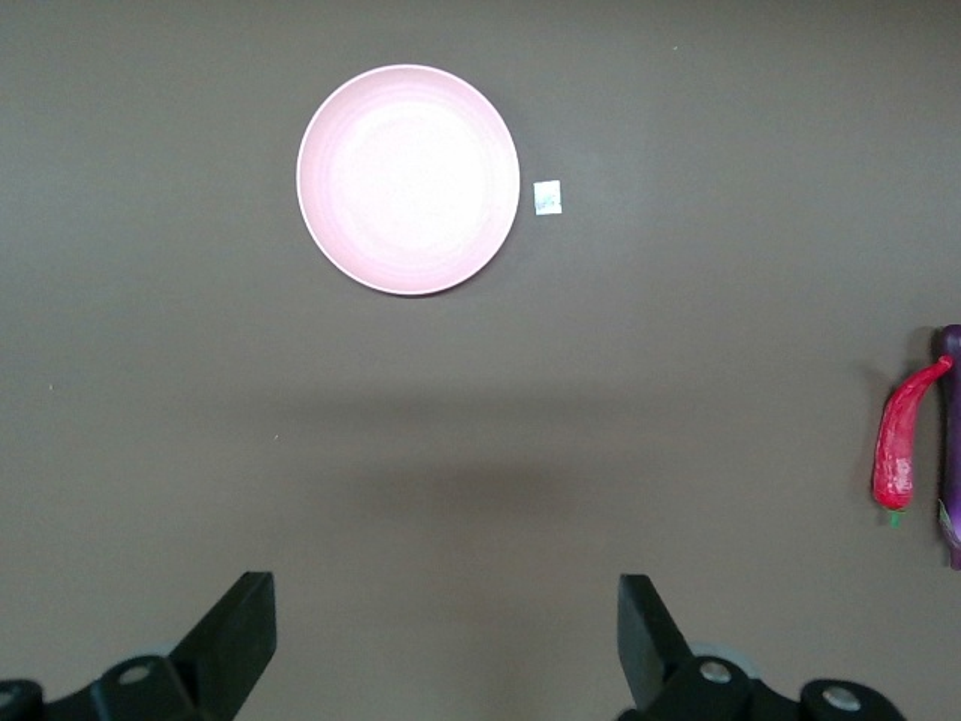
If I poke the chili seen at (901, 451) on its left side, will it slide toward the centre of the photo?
no

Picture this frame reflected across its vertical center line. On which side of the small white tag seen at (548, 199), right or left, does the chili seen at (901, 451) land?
left

